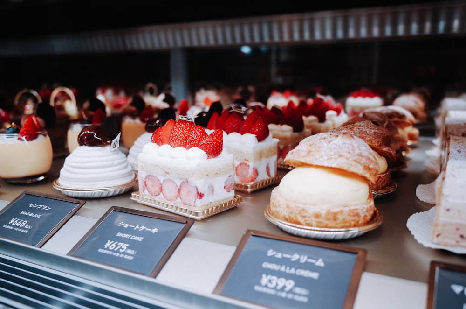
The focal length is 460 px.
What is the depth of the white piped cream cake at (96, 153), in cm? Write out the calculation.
Endpoints: (58, 177), (135, 177)
Actual span ≈ 7.4 cm
Apparent span = 135 - 58 = 77 px
Depth = focal length * actual span / apparent span = 460 * 7.4 / 77 = 44.2 cm
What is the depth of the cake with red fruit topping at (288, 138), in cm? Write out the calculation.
Endpoints: (272, 106), (291, 168)
Actual span ≈ 7.7 cm
Apparent span = sqrt((291 - 272)^2 + (168 - 106)^2) = 65 px
Depth = focal length * actual span / apparent span = 460 * 7.7 / 65 = 54.5 cm
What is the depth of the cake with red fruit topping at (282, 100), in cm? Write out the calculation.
Endpoints: (267, 101), (299, 99)
Actual span ≈ 6.6 cm
Apparent span = sqrt((299 - 267)^2 + (101 - 99)^2) = 32 px
Depth = focal length * actual span / apparent span = 460 * 6.6 / 32 = 94.9 cm
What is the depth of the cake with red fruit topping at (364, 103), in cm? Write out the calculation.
Endpoints: (345, 110), (381, 97)
Actual span ≈ 7.5 cm
Apparent span = sqrt((381 - 345)^2 + (110 - 97)^2) = 38 px
Depth = focal length * actual span / apparent span = 460 * 7.5 / 38 = 90.8 cm
